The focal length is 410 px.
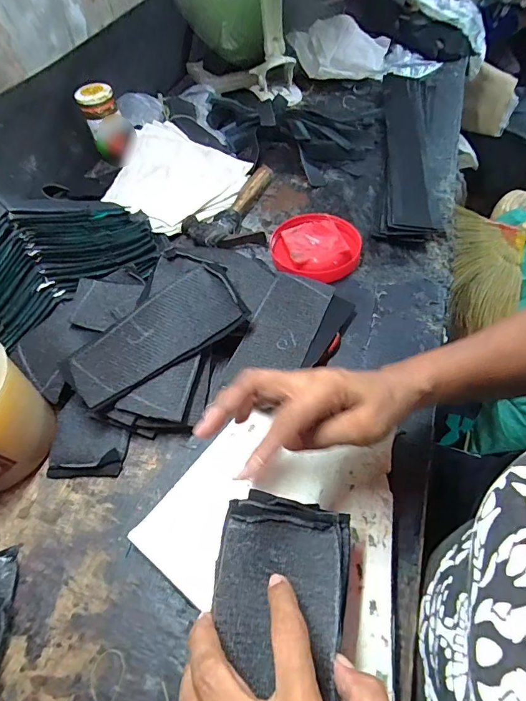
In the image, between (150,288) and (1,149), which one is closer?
(150,288)

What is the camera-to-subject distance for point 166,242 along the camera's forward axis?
0.58 metres

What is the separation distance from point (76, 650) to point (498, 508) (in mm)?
328

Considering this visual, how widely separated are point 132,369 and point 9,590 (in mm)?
204

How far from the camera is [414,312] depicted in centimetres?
49.2

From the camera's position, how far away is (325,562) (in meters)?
0.27

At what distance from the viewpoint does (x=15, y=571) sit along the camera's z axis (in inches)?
14.31

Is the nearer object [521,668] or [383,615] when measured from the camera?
[521,668]

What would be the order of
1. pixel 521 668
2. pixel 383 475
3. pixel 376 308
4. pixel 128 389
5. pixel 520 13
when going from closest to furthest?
pixel 521 668
pixel 383 475
pixel 128 389
pixel 376 308
pixel 520 13

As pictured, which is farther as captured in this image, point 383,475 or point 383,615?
point 383,475

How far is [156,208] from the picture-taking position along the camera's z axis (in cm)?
66.1

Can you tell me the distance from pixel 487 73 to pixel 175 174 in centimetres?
95.7

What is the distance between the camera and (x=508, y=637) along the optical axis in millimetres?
202

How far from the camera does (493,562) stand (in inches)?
8.86

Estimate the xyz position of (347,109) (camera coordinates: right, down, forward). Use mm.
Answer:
(170, -486, 798)

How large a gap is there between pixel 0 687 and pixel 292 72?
986 millimetres

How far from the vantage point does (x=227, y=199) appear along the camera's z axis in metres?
0.64

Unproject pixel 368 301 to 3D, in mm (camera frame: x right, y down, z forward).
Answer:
(133, -62, 506)

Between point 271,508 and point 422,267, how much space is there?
38.7cm

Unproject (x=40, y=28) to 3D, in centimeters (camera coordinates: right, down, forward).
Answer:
(-34.3, -49.9, 62.3)

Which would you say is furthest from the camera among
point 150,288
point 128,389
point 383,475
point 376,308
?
point 376,308

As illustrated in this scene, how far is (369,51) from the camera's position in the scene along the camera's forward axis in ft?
2.80

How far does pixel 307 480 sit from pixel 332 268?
27.9 cm
